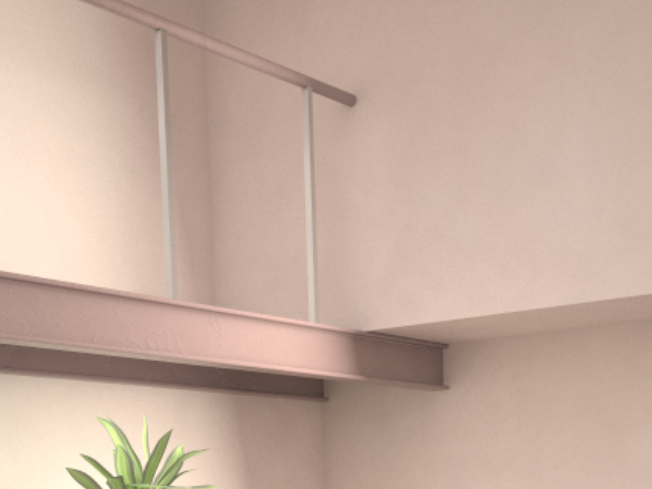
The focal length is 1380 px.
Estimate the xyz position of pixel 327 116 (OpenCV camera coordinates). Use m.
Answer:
(0.01, -0.51, 6.37)

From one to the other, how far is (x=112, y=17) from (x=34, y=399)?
1.73 meters

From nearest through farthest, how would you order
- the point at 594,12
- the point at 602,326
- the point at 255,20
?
the point at 594,12, the point at 602,326, the point at 255,20

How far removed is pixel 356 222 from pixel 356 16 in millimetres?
827

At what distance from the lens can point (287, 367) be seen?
5.61 meters

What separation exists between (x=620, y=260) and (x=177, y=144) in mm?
2135

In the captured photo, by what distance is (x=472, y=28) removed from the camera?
19.7ft

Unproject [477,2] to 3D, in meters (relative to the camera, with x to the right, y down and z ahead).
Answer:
(0.59, -0.90, 6.01)

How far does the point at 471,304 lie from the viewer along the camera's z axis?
19.1ft

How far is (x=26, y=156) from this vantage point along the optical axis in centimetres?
580

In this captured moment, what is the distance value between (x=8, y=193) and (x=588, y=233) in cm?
224

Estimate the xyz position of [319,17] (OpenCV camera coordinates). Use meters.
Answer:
(-0.03, -0.91, 6.47)

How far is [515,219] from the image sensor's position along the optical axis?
5.77 meters

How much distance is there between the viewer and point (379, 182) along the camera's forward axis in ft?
20.2

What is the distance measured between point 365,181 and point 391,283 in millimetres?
449

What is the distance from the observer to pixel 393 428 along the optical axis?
6.76 m

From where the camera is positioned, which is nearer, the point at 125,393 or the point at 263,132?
the point at 125,393

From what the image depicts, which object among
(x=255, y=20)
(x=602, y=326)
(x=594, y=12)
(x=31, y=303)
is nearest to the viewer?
(x=31, y=303)

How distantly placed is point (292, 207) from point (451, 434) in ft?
4.12

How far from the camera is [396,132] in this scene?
616 centimetres

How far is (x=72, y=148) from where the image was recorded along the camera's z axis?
602 cm

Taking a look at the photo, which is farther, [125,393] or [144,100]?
[144,100]

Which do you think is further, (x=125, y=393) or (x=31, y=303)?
(x=125, y=393)
